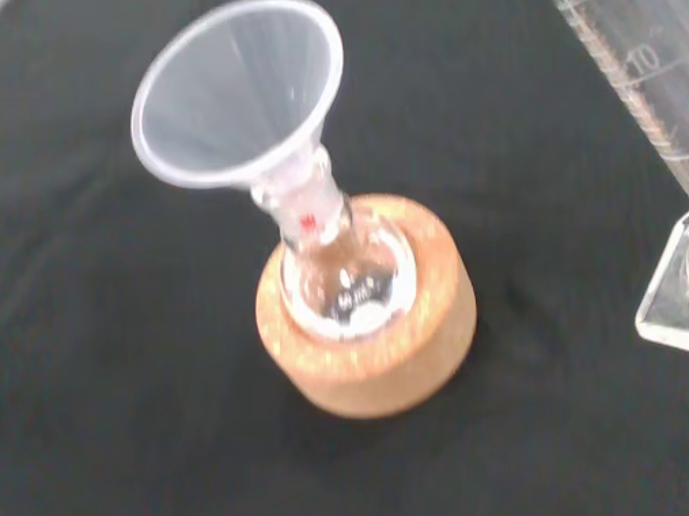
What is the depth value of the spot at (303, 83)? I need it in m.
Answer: 0.241 m
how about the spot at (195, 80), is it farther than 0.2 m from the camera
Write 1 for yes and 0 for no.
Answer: 1
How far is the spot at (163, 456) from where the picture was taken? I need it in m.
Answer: 0.330 m
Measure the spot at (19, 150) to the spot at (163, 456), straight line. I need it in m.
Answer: 0.247 m
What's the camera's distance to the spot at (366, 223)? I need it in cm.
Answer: 29.4 cm
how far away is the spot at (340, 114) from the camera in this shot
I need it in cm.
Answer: 41.2 cm
